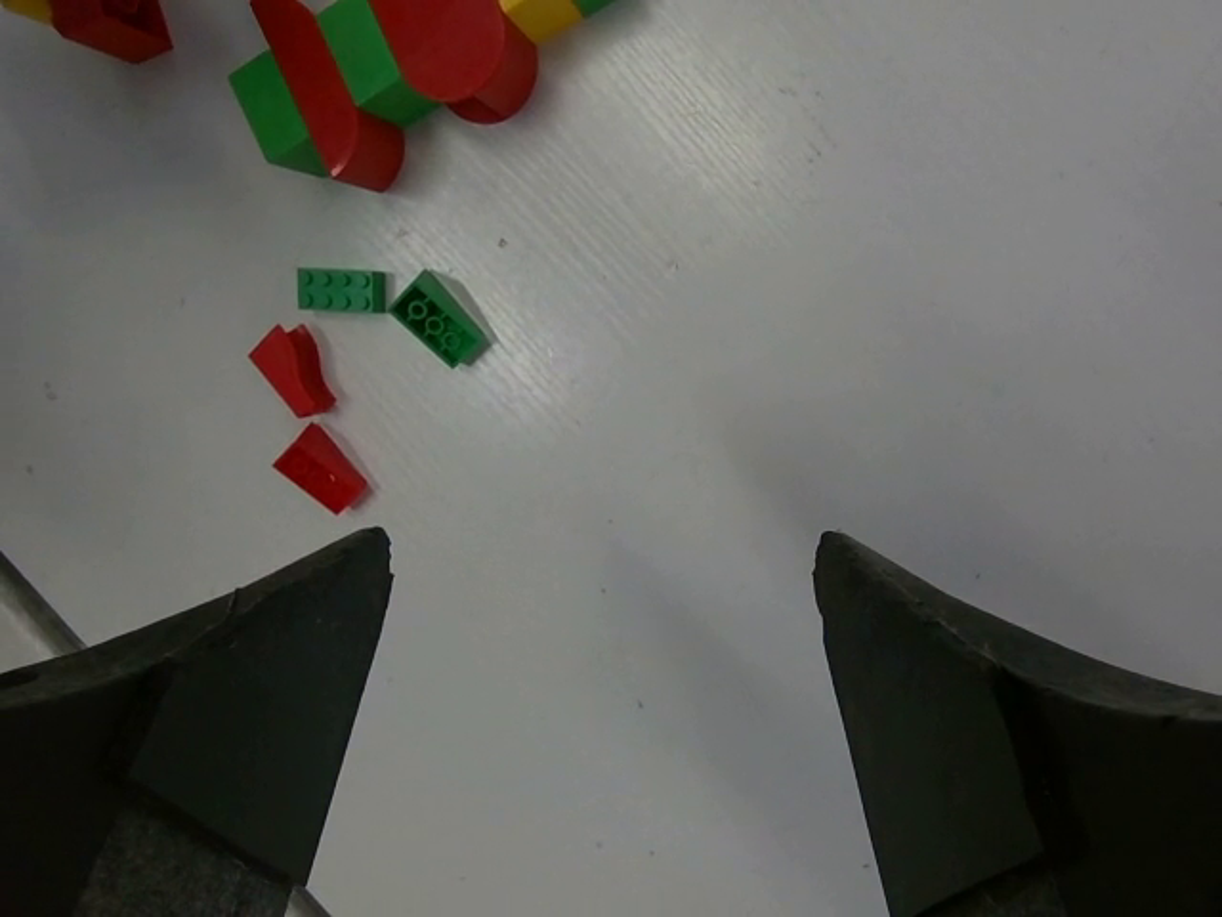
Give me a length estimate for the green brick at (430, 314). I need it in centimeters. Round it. 3 cm or so.
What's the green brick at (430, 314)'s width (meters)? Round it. Approximately 0.02 m.
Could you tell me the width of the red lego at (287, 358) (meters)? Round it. About 0.02 m across.
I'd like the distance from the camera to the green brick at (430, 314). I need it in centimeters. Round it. The green brick at (430, 314) sits about 27 cm away.
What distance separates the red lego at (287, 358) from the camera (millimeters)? Depth: 284 mm.
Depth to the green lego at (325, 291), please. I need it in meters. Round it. The depth is 0.28 m.
